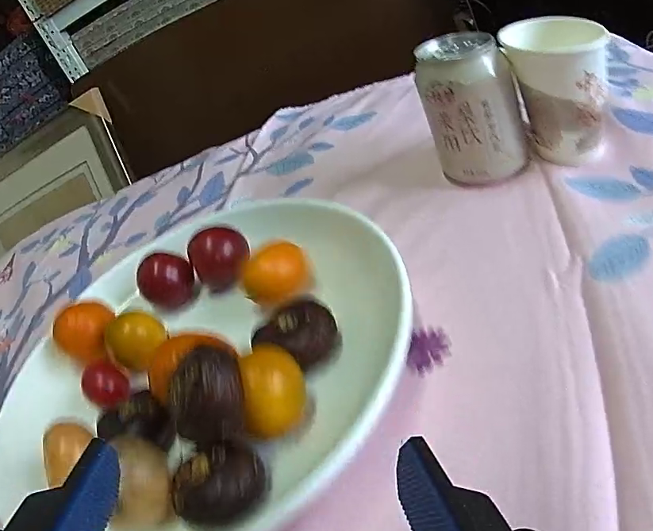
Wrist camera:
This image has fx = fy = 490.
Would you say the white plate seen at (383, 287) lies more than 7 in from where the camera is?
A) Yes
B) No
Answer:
A)
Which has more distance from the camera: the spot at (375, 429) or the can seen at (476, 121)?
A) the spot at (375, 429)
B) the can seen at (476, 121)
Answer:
B)
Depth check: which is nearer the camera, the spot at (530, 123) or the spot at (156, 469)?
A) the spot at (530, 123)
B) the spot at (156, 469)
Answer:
B)
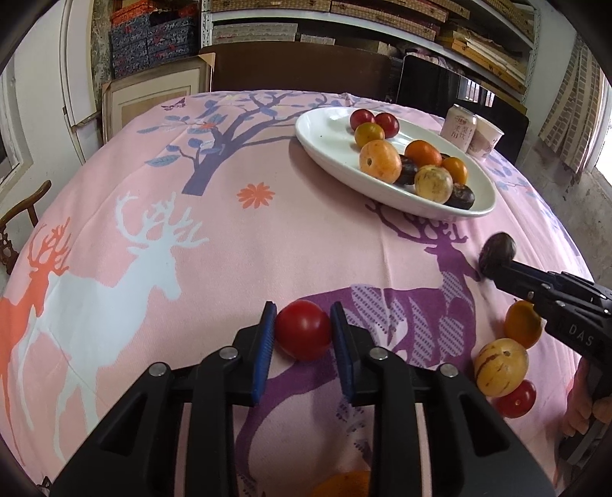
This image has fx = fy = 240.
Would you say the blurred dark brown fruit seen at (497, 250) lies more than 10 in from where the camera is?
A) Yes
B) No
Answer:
B)
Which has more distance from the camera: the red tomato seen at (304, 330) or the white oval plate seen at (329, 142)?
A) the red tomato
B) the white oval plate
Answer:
B)
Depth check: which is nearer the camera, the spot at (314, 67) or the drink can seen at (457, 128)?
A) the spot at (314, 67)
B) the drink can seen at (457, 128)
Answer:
B)
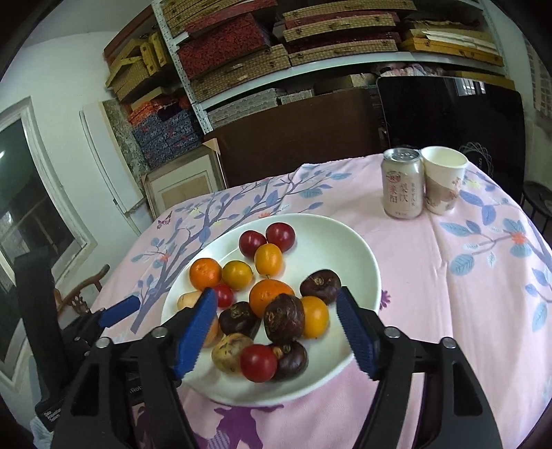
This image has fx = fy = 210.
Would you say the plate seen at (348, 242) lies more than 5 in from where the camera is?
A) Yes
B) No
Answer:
A)
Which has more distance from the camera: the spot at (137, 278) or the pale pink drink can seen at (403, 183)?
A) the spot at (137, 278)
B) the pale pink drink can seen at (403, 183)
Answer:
A)
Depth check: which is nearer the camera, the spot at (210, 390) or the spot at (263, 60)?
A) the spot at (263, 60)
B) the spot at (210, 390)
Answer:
B)
